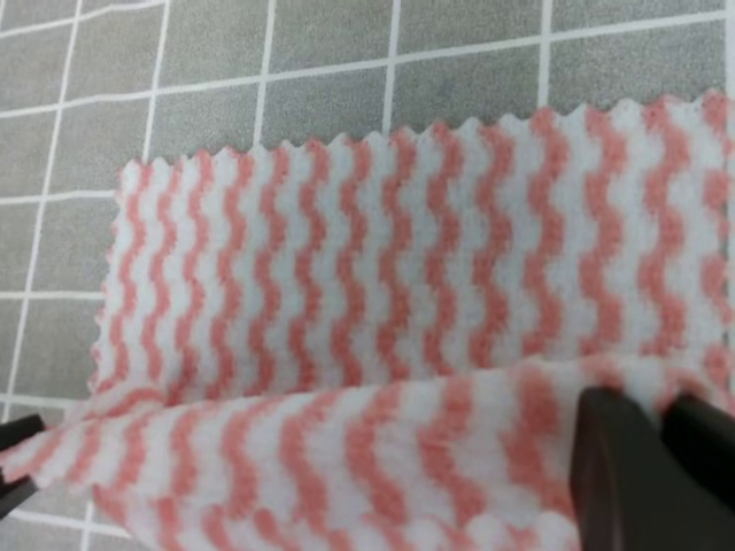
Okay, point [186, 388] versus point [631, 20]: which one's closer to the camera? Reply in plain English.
Point [631, 20].
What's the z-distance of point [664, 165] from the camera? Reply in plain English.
It's roughly 7.2 in from the lens.
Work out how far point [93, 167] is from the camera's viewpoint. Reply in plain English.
Depth: 10.4 in.
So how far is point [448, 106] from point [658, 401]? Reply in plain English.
About 4.9 in apart.
